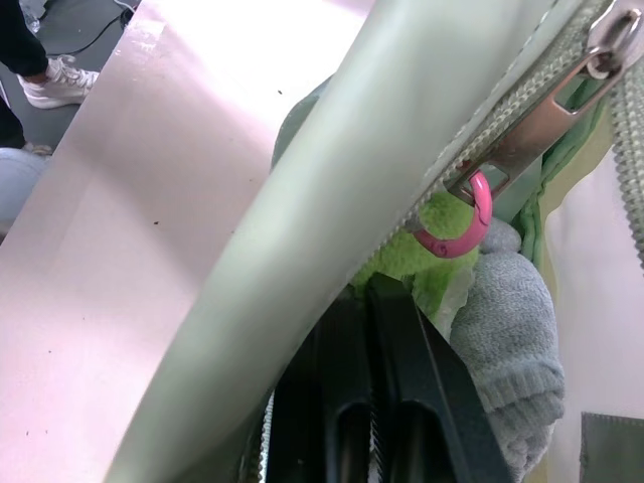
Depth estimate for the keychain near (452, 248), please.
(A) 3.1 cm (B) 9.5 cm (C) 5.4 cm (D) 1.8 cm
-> (B)
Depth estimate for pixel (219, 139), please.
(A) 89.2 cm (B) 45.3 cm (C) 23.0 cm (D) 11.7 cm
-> (C)
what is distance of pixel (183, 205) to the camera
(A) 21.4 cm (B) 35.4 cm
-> (A)
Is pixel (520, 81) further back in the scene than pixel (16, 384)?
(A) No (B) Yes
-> (A)
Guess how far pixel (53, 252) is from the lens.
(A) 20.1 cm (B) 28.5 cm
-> (A)
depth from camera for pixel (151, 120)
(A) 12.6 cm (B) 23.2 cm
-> (B)
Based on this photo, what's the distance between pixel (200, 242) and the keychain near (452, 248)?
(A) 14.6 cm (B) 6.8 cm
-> (A)
